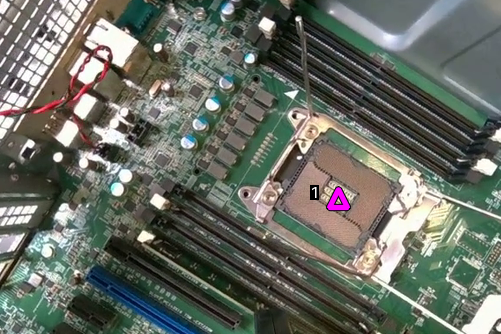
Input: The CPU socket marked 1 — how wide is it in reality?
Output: 8.6 centimeters
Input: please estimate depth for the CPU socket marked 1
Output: 20.7 centimeters
